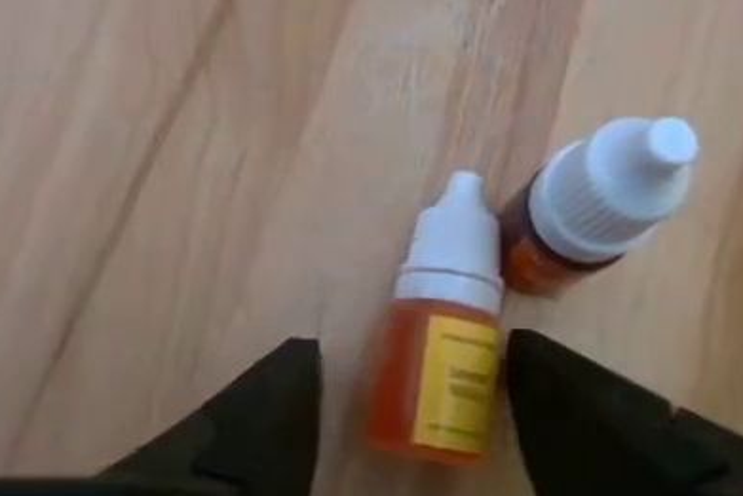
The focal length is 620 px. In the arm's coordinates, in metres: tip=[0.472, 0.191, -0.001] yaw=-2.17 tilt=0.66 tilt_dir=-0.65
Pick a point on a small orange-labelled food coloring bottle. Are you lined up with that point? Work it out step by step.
Small orange-labelled food coloring bottle: at (436, 356)
Spot straight below the gripper: (416, 352)
Offset right in the picture ≈ 0.002 m
Offset up in the picture ≈ -0.002 m
Picture right, in the arm's axes = (cos(yaw), sin(yaw)) = (cos(-2.17), sin(-2.17)) = (-0.564, -0.826)
Picture up, in the arm's axes = (-sin(yaw), cos(yaw)) = (0.826, -0.564)
Move = offset right * picture right + offset up * picture up = 0.002 * (-0.564, -0.826) + (-0.002) * (0.826, -0.564) = (-0.003, -0.001) m
New position = tip + move = (0.472, 0.191) + (-0.003, -0.001) = (0.469, 0.190) m
Distance to move = sqrt((-0.003)^2 + (-0.001)^2) = 0.003 m
Lined up (within 0.02 m)? 0.003 < 0.02, so yes
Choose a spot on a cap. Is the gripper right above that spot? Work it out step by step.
Cap: at (449, 272)
Spot straight below the gripper: (416, 352)
Offset right in the picture ≈ 0.004 m
Offset up in the picture ≈ 0.010 m
Picture right, in the arm's axes = (cos(yaw), sin(yaw)) = (cos(-2.17), sin(-2.17)) = (-0.564, -0.826)
Picture up, in the arm's axes = (-sin(yaw), cos(yaw)) = (0.826, -0.564)
Move = offset right * picture right + offset up * picture up = 0.004 * (-0.564, -0.826) + 0.010 * (0.826, -0.564) = (0.006, -0.009) m
New position = tip + move = (0.472, 0.191) + (0.006, -0.009) = (0.478, 0.182) m
Distance to move = sqrt(0.006^2 + (-0.009)^2) = 0.011 m
Lined up (within 0.02 m)? 0.011 < 0.02, so yes
